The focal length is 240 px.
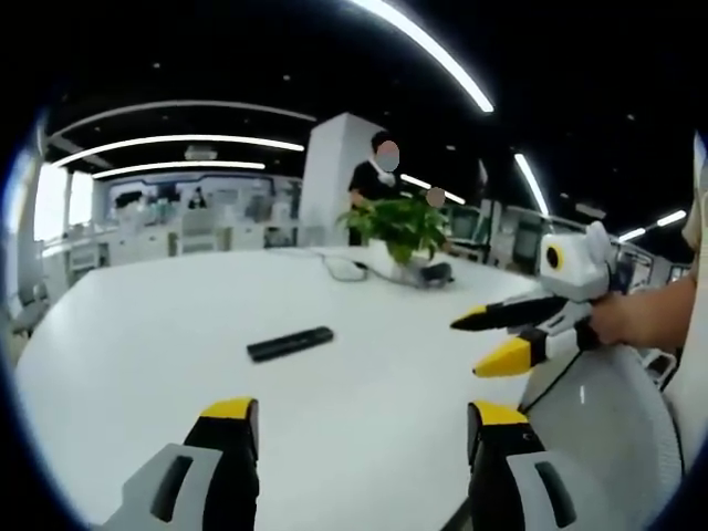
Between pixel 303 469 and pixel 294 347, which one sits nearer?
pixel 303 469

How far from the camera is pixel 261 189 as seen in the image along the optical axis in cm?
383.0

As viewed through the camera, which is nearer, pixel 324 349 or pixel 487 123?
pixel 324 349

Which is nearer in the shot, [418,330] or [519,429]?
[519,429]

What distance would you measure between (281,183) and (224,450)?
185.24 inches

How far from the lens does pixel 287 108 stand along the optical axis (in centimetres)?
296.7

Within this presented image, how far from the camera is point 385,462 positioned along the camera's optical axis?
182mm

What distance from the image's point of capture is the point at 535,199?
310.2 centimetres

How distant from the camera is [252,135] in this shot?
3384 millimetres

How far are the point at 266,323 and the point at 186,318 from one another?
0.179m

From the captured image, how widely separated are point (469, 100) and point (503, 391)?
3598 millimetres

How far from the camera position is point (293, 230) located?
3.377 meters

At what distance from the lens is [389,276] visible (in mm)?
837

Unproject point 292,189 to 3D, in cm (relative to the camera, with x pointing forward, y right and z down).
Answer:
(413.1, -142.4, -186.7)

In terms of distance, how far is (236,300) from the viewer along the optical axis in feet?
1.618

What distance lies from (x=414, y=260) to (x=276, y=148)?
4.418m

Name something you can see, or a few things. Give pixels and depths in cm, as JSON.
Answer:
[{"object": "remote", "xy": [290, 343], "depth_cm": 35.1}]

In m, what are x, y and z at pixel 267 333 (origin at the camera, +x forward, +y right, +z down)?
(0.387, -0.176, 0.085)
